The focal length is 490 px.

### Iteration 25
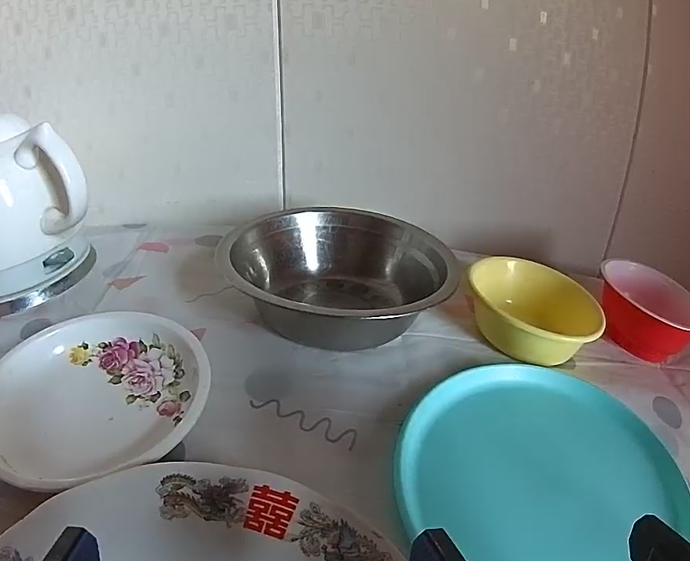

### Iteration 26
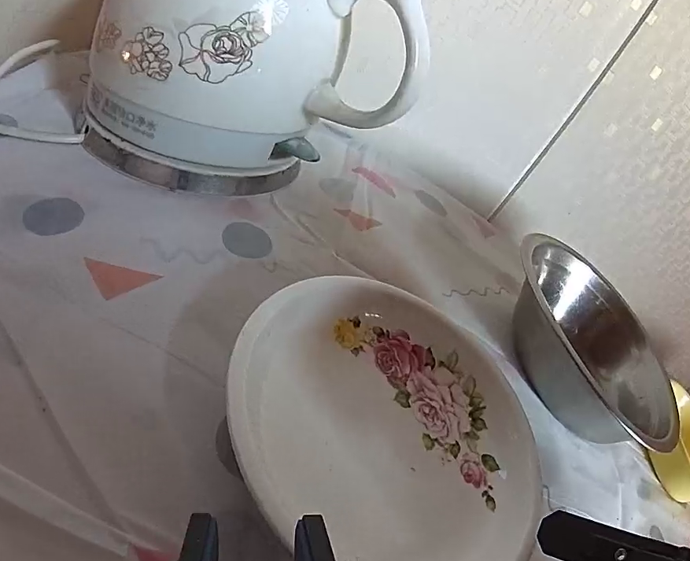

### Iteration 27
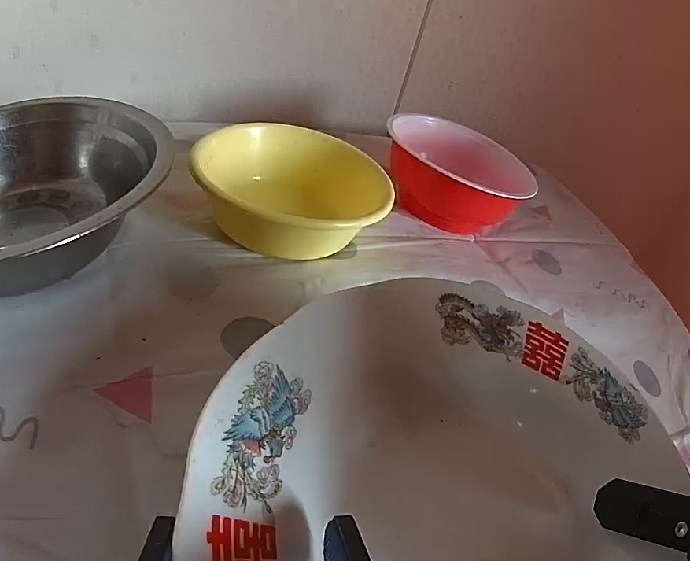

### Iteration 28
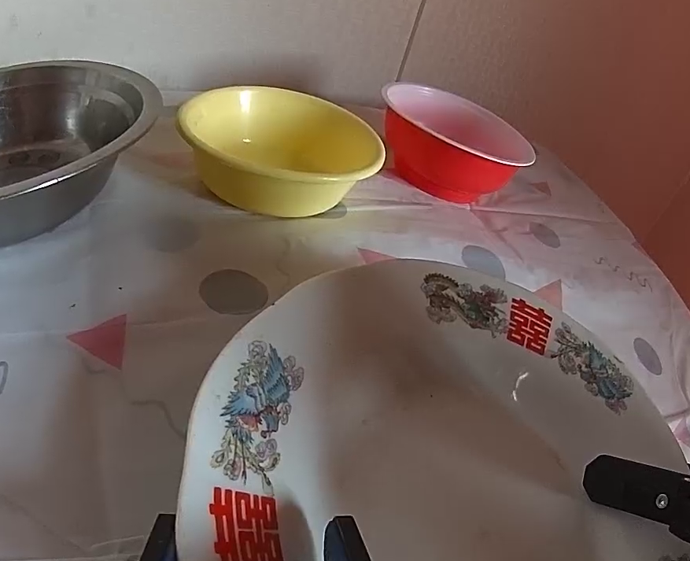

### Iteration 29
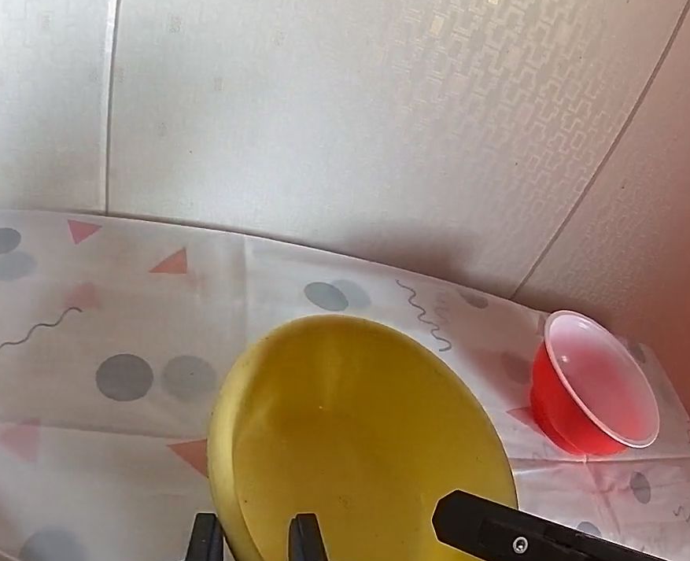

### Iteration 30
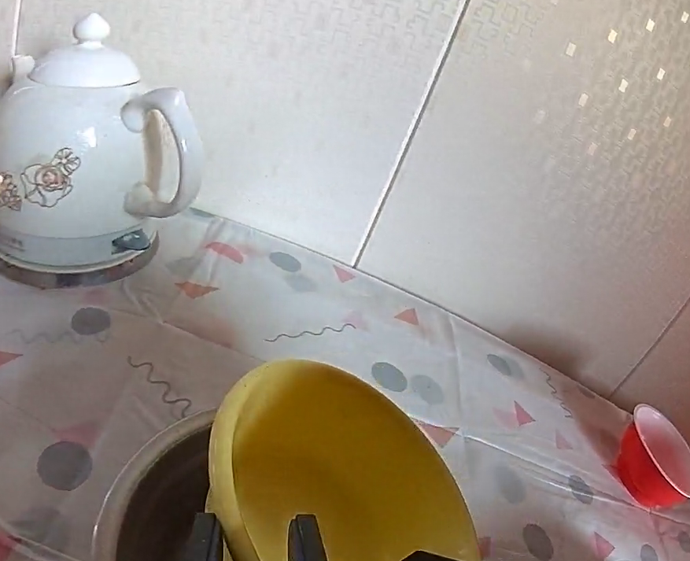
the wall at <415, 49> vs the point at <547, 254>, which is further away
The point at <547, 254>

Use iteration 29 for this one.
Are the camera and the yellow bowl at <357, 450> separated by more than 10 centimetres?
Yes

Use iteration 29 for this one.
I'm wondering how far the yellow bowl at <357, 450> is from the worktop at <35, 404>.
15.9 centimetres

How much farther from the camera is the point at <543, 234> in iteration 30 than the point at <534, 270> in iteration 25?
7.1 centimetres

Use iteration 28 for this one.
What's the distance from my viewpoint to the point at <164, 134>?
30.7 centimetres

